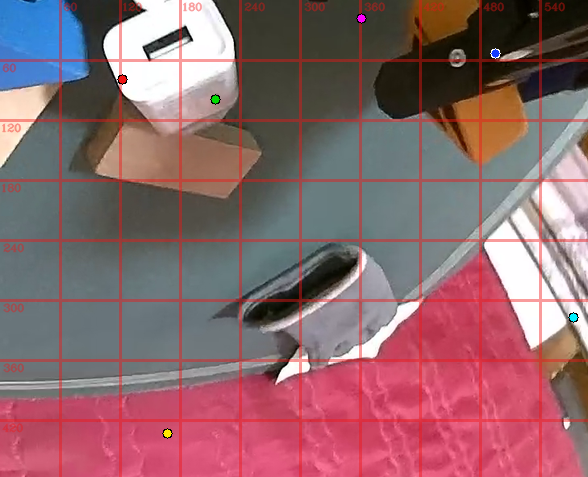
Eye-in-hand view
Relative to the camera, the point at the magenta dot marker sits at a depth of 17.0 centimetres.
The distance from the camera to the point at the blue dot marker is 9.8 centimetres.
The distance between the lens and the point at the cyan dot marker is 168.6 centimetres.
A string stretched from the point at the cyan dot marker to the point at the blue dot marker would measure 193.7 centimetres.
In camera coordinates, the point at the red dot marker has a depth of 10.8 centimetres.
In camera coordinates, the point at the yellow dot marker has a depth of 41.6 centimetres.
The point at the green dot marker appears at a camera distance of 13.2 centimetres.
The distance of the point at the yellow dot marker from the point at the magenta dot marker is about 38.0 centimetres.
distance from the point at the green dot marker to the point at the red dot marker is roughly 3.1 centimetres
